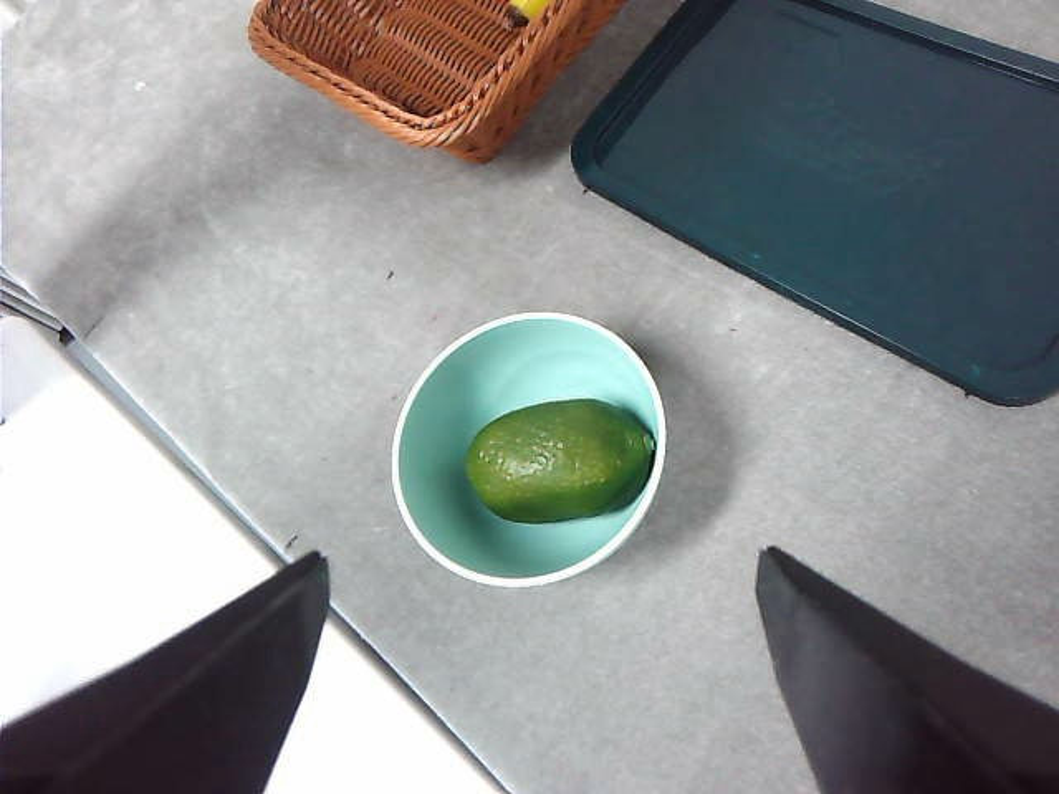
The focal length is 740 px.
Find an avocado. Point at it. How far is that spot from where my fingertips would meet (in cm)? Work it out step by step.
Where the fingertips would meet: at (548, 573), depth ≈ 12.3 cm
Avocado: at (558, 457), depth ≈ 31.1 cm
Forward = object depth - fingertip depth = 31.1 - 12.3 = 18.8 cm
Right of the fingertips ≈ 0.6 cm
Down from the fingertips ≈ -0.3 cm
Distance = √(forward² + right² + down²) = √(18.8² + 0.6² + (-0.3)²) = 18.8 cm
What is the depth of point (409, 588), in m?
0.36
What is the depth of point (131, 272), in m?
0.49
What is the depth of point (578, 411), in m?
0.32
